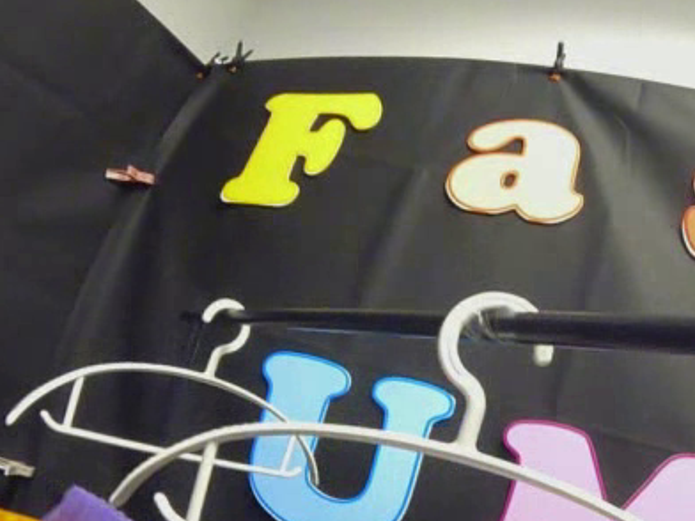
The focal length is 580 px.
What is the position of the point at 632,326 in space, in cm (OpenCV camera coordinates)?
(11.7, 2.8, 21.3)

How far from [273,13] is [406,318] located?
1892 millimetres

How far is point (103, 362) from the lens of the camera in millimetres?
1036

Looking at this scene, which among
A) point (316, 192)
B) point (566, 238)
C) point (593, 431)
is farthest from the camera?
point (316, 192)

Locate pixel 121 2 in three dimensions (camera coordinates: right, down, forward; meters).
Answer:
(-0.636, -0.819, 1.316)

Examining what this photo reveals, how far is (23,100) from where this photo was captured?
1.109 m

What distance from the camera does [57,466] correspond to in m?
0.969

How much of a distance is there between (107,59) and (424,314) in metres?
1.346

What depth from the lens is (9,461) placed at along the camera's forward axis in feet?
3.186

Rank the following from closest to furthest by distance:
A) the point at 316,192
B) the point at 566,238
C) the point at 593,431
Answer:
the point at 593,431 < the point at 566,238 < the point at 316,192

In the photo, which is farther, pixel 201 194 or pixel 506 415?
pixel 201 194

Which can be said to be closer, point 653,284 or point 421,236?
point 653,284

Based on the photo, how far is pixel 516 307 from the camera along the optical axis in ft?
0.896

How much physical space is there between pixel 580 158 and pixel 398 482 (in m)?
0.655

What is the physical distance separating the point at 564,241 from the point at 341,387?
1.381 ft

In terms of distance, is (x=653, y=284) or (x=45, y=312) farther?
(x=45, y=312)

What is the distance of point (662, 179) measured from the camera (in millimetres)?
809

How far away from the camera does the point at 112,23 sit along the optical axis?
129.9 cm

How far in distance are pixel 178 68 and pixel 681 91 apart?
1103mm

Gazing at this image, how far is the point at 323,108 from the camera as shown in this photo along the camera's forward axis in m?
1.130

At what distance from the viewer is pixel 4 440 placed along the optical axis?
996 millimetres

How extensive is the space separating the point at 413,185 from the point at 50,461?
3.038 feet

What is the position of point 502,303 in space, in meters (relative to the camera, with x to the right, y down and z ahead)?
(0.079, 0.024, 0.280)
